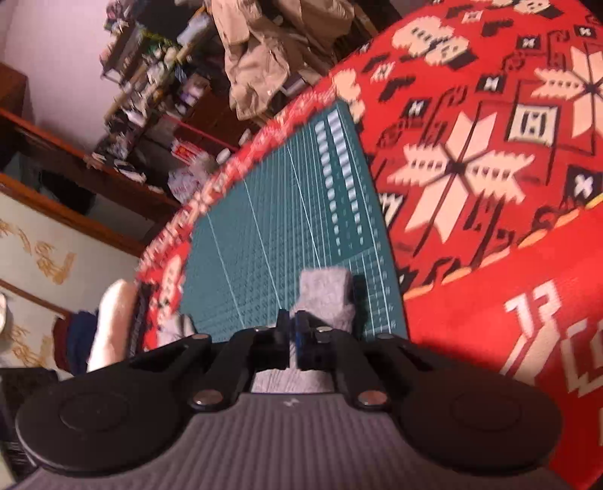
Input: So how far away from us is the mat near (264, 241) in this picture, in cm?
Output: 27 cm
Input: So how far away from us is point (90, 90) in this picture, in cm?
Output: 163 cm
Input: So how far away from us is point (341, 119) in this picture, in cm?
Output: 26 cm
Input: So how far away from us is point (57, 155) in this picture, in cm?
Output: 201 cm
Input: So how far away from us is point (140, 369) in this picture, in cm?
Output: 7 cm
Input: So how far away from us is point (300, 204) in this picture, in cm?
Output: 25 cm
